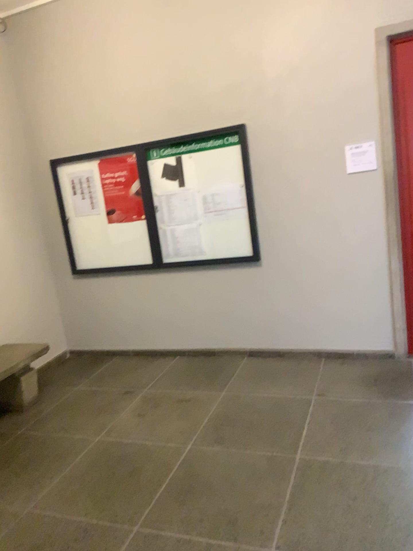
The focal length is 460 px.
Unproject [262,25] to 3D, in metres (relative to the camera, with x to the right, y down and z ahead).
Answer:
(0.44, -1.87, 3.49)

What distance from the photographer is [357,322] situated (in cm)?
373

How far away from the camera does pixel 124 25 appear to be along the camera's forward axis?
389 cm

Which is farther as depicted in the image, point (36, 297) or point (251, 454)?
point (36, 297)

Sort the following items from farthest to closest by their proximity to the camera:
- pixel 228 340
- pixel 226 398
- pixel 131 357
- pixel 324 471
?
pixel 131 357 > pixel 228 340 > pixel 226 398 > pixel 324 471

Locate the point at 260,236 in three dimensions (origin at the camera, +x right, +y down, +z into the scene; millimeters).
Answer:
(463, -276, 3848)

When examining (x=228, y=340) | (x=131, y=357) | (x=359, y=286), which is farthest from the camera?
(x=131, y=357)

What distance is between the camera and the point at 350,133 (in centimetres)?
344

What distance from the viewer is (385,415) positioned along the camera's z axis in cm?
287

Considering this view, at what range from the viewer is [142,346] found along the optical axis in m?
4.49

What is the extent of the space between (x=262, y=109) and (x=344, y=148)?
710mm

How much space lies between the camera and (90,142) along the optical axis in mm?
4199

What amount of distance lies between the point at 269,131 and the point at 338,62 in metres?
0.69

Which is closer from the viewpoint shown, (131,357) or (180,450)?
(180,450)

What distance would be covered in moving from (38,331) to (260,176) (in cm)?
262

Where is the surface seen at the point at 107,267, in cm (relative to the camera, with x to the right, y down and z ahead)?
(-95, -2, 442)

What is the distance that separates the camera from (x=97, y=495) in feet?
8.21

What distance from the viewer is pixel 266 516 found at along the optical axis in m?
2.18

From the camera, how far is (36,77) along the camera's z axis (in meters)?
4.26

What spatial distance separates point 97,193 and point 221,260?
1373 mm

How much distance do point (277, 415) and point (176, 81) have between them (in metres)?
2.75

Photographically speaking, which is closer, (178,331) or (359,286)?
(359,286)

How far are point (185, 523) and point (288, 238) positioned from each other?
2293 mm
